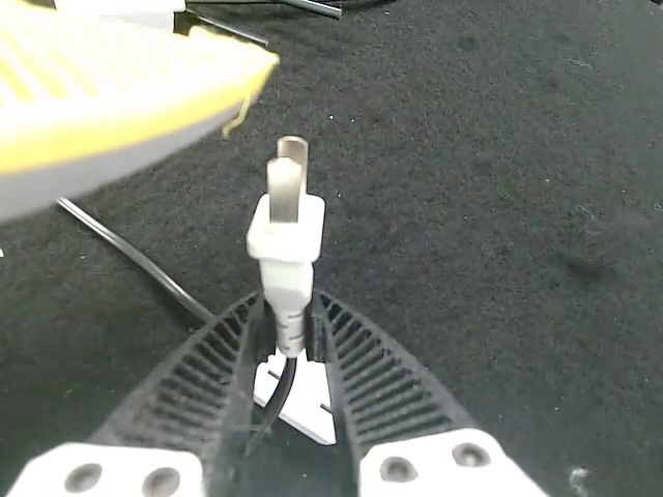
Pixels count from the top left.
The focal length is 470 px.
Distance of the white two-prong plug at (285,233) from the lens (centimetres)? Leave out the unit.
9.9

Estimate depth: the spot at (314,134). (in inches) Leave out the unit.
9.0

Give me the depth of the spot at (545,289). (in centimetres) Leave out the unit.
22.2

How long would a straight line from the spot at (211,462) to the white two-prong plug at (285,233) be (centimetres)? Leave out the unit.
4.5

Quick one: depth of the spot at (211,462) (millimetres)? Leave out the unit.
72

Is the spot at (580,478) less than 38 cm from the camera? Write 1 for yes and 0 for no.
1

